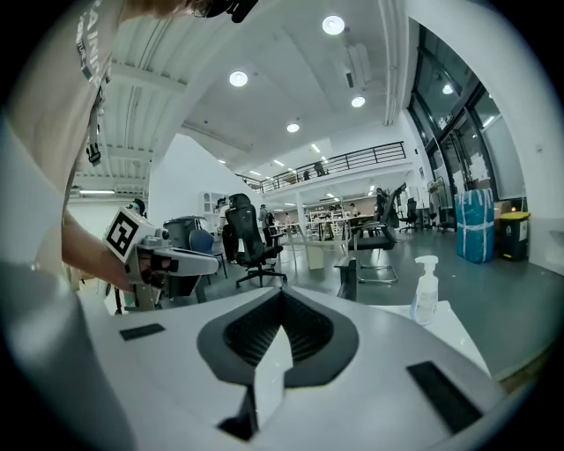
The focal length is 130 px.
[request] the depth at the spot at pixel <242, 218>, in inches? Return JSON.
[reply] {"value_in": 56.3}
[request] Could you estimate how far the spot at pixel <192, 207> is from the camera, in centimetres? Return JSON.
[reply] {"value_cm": 301.4}
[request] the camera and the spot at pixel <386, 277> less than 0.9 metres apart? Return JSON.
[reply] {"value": false}
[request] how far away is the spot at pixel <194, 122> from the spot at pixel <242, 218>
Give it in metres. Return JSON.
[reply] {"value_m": 6.272}
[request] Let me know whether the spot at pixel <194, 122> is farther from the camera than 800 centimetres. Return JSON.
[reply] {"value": false}
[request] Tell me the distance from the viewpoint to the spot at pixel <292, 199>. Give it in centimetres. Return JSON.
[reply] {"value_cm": 738.2}
